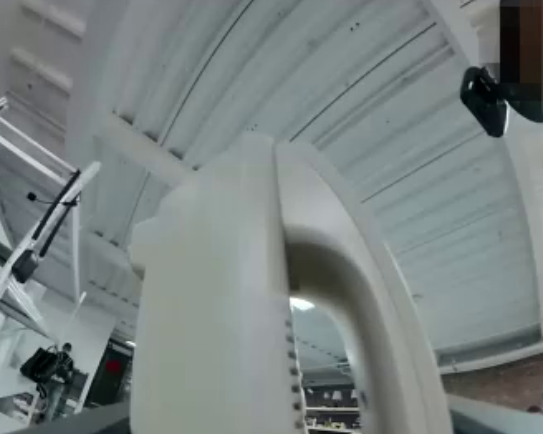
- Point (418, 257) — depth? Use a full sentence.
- Point (418, 257) lies at roughly 222.7 cm from the camera.
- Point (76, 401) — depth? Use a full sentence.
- Point (76, 401) lies at roughly 362.9 cm from the camera.
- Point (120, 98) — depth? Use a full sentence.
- Point (120, 98) lies at roughly 179.0 cm from the camera.
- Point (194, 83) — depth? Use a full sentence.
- Point (194, 83) lies at roughly 164.6 cm from the camera.
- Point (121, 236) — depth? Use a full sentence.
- Point (121, 236) lies at roughly 308.0 cm from the camera.
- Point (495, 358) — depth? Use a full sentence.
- Point (495, 358) lies at roughly 261.9 cm from the camera.
